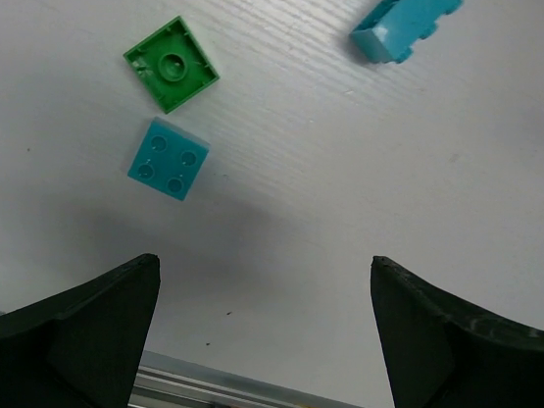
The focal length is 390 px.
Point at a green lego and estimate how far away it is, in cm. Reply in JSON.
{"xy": [170, 62], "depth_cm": 18.1}
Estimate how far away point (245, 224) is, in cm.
23.7
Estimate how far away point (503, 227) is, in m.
0.268
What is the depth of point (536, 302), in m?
0.299
